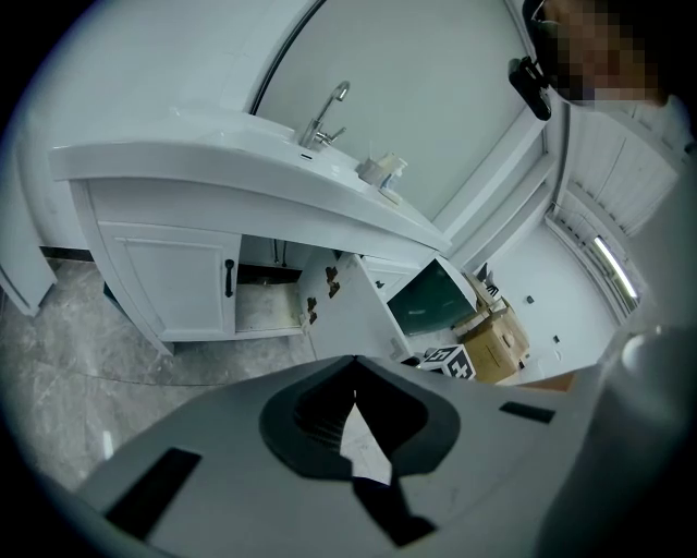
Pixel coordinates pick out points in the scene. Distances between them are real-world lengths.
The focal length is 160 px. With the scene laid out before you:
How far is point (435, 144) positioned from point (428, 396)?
129.0 centimetres

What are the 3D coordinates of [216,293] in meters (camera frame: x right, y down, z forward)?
(-0.332, 0.040, 0.337)

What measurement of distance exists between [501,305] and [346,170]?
8.623ft

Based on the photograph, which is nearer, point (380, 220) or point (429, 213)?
point (380, 220)

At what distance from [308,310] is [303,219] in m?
0.45

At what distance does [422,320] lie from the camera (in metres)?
1.07

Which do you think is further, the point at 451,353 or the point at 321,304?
the point at 321,304

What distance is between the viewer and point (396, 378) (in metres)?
0.07

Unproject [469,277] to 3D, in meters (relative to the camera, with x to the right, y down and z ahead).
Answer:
(1.478, -0.002, 1.798)

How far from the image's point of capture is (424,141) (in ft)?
2.58

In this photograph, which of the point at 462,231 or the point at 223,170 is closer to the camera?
the point at 223,170

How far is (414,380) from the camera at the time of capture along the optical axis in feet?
0.23

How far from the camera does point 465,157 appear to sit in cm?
96.1

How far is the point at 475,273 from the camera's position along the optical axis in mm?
2472

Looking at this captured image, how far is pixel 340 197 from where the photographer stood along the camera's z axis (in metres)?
0.26

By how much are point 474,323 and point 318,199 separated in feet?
10.15

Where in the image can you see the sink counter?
(252, 152)

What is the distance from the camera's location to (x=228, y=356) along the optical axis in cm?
59.1
